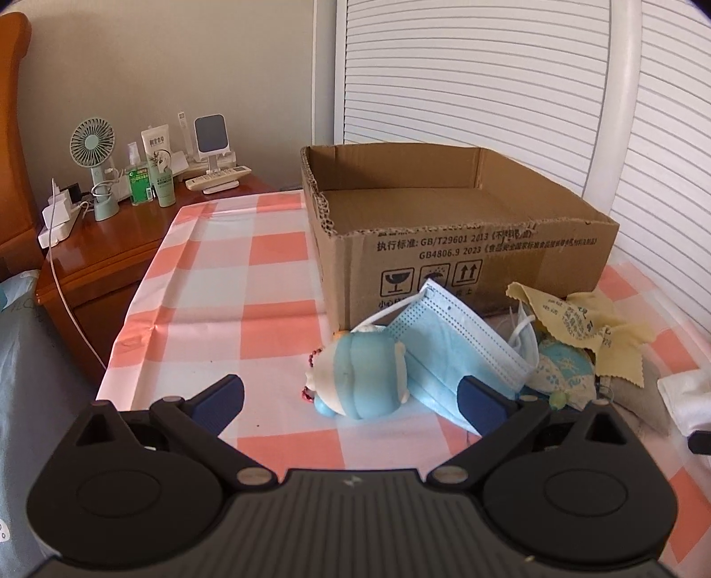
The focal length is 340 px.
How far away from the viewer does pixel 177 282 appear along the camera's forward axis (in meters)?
0.259

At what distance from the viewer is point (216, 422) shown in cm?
10.2

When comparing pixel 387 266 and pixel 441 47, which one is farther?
pixel 441 47

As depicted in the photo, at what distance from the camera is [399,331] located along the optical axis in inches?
7.48

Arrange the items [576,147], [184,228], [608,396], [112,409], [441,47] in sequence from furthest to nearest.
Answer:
[441,47] > [576,147] > [184,228] > [608,396] > [112,409]

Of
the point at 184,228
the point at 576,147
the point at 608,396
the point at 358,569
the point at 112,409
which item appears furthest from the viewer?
the point at 576,147

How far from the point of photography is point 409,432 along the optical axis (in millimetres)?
165

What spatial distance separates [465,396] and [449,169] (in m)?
0.368

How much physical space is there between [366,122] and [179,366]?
0.814 meters

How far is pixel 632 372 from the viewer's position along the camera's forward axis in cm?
15.8

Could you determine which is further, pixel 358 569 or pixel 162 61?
pixel 162 61

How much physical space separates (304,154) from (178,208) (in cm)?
33.8

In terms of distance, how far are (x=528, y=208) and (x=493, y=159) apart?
0.093m

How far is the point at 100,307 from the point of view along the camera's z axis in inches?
16.45

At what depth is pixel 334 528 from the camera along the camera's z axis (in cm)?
4.3

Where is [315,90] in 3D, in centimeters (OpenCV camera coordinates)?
(-11.5, -57.9, 84.5)

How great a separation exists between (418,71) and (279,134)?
0.444m

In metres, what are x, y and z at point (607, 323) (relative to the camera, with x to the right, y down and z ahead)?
(0.175, 0.022, 0.183)

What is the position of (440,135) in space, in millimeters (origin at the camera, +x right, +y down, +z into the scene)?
(182, -329, 645)

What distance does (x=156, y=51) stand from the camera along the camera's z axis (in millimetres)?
540

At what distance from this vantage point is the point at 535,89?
0.431m

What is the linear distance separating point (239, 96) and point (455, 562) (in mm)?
955

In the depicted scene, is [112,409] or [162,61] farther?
[162,61]
